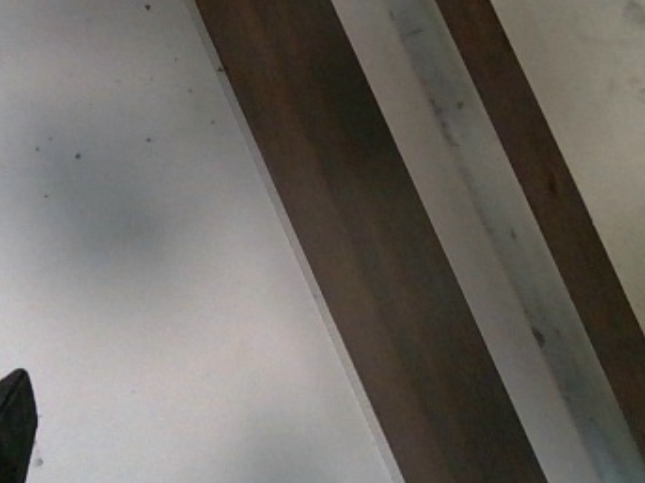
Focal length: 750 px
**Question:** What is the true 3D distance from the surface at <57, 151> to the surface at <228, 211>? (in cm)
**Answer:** That's roughly 6.0 cm.

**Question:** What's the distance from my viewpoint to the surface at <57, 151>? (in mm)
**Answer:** Looks like 238 mm.

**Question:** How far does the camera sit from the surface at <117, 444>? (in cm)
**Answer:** Somewhere near 22.9 cm.

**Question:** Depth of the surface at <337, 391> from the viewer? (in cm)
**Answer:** Roughly 25.6 cm.

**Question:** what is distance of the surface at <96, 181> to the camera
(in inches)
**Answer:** It's 9.5 in away.

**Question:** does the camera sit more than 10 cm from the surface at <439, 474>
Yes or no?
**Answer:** yes

